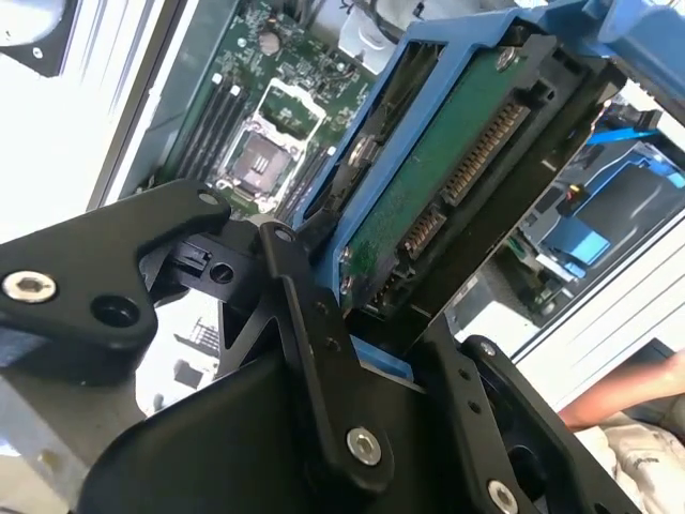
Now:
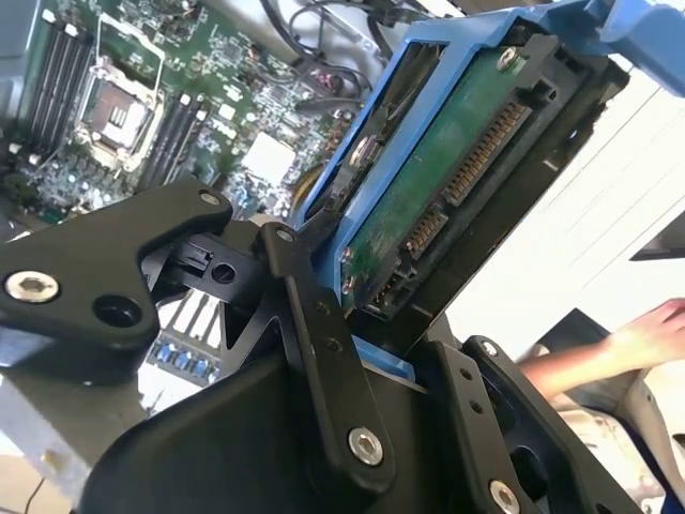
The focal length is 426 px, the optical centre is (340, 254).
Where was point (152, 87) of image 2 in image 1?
[300, 139]
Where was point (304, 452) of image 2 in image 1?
on the gripper
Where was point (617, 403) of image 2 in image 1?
[663, 415]
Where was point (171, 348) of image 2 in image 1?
hidden
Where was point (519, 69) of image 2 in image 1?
moved
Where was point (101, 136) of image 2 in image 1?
[241, 182]
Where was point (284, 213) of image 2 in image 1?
hidden
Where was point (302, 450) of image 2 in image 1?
on the gripper
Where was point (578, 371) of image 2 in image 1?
[641, 389]
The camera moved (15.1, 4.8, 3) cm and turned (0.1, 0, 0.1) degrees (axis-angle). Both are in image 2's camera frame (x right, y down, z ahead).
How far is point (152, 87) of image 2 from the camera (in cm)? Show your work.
In image 1: (300, 139)
Lens distortion: small
With the camera's turn undone = (300, 139) rotated by (-0.1, 0, -0.1) degrees = (300, 140)
Disparity in x = 300 - 152 = 148 px
Pixels from centre = 300 - 340 = -40 px
Depth = (focal length × move right - pixels from centre × move ahead) / disparity = (426 × 15.1 - (-40) × 3) / 148 = (6432.6 - (-120)) / 148 = 6552.6 / 148 = 44.3 cm
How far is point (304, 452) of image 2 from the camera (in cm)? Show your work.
In image 1: it moves with the camera, so can't triangulate
Depth ≈ 6.7 cm
